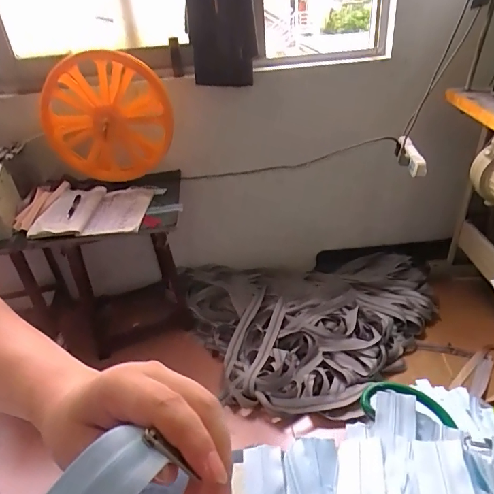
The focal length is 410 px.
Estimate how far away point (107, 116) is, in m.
1.125
